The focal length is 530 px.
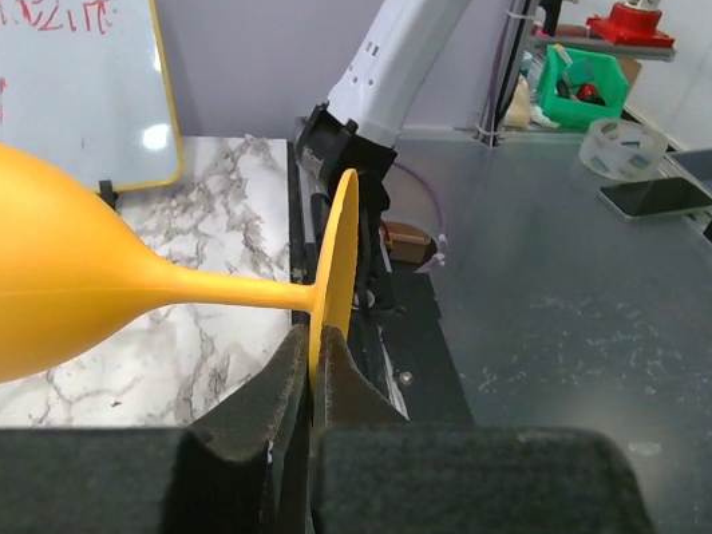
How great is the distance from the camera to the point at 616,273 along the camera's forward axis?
23.61 inches

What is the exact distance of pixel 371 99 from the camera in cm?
44.8

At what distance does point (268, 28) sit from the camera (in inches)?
27.93

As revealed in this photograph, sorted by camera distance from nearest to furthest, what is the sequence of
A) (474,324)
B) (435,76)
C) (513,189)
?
(474,324) → (513,189) → (435,76)

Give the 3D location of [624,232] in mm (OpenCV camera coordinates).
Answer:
(338, -44, 668)

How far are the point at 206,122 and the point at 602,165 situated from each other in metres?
0.590

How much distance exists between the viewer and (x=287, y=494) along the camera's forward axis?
0.075m

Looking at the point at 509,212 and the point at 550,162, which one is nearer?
the point at 509,212

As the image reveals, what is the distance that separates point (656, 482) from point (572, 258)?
10.68 inches

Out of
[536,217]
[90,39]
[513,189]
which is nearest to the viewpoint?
[90,39]

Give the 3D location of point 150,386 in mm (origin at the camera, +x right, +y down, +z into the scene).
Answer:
(-167, 97, 419)

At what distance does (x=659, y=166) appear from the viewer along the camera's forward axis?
0.780 m

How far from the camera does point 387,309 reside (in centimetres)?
51.2

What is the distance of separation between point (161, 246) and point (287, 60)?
13.70 inches

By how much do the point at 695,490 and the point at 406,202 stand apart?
1.357 ft

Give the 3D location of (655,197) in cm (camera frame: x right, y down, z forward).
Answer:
(40.9, -9.5, 72.4)

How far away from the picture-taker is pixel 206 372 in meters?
0.436

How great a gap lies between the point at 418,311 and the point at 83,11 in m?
0.487

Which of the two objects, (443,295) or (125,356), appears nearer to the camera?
(125,356)

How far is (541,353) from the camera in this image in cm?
49.2

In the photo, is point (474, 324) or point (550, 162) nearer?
point (474, 324)

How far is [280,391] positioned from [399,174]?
640mm

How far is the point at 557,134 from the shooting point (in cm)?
86.3
